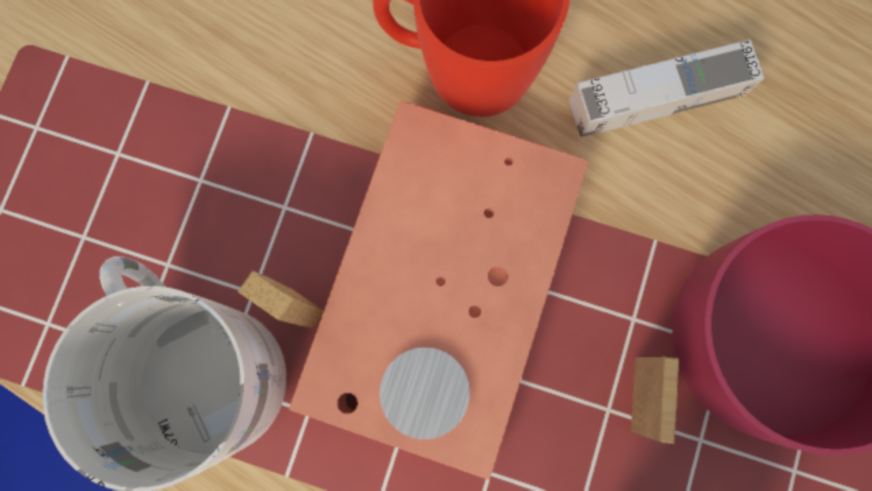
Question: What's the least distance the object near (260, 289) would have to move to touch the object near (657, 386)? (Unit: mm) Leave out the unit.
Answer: 196

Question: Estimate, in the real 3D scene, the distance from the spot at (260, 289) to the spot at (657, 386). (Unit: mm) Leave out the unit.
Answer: 220

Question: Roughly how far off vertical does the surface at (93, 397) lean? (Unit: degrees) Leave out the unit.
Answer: 1

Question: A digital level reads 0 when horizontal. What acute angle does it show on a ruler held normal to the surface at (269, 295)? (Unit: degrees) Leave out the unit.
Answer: 90

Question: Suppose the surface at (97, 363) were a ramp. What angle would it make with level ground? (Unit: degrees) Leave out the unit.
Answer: 89

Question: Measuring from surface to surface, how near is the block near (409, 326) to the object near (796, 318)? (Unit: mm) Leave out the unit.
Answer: 81

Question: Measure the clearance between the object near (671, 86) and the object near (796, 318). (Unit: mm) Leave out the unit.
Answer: 90

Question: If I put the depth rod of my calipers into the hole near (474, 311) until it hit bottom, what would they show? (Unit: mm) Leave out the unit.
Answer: 5

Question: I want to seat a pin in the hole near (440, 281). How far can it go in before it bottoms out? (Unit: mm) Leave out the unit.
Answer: 4

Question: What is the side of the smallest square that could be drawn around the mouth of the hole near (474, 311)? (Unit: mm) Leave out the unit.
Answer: 7

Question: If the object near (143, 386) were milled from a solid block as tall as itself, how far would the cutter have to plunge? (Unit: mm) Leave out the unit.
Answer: 102

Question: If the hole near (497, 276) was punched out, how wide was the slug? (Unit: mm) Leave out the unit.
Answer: 12

